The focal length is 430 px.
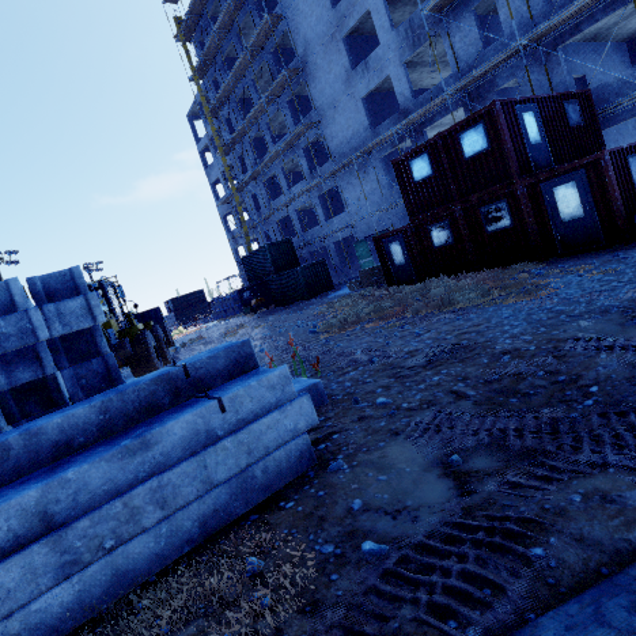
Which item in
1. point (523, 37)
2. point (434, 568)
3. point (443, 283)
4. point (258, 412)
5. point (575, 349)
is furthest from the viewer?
point (523, 37)

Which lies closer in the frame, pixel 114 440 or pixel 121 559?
pixel 121 559

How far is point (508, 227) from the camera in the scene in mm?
14313

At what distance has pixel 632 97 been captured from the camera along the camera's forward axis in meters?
15.5

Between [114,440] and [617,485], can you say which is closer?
[617,485]

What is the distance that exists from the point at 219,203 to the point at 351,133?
21.8 m

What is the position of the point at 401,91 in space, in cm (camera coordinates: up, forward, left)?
(1347, 2545, -496)

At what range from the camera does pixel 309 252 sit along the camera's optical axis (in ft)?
129

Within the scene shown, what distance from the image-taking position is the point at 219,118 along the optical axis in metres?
44.6

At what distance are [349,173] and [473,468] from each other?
29.9 metres

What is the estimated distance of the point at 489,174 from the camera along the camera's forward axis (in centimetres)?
1423

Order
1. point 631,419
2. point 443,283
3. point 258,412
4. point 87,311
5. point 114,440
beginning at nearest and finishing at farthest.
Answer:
point 631,419 → point 114,440 → point 258,412 → point 87,311 → point 443,283

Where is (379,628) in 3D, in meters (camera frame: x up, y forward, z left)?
(-1.82, 2.62, -0.36)

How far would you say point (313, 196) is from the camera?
3596 cm

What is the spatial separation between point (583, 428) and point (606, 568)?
5.36ft

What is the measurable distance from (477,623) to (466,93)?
81.7 feet

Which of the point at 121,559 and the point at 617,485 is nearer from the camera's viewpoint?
the point at 617,485

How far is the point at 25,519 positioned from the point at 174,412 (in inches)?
57.3

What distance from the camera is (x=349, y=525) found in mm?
3621

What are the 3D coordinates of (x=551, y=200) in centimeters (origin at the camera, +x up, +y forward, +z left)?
(354, 1297, -697)

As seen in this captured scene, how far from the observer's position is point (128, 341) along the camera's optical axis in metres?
14.3

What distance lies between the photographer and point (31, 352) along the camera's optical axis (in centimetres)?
483

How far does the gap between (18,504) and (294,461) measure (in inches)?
97.3
